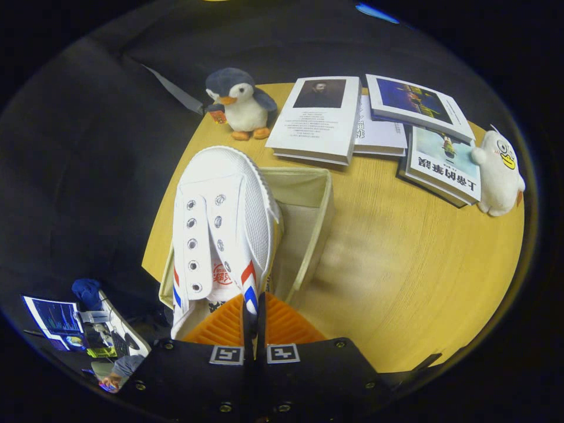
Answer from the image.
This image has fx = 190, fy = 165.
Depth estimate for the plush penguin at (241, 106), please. Approx. 36.1 centimeters.
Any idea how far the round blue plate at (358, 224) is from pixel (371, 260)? There isn't a round blue plate in this view.
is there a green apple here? No.
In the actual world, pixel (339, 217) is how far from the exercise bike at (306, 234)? I can't tell, because I don't see any exercise bike.
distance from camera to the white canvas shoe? Approx. 13.3 centimeters.
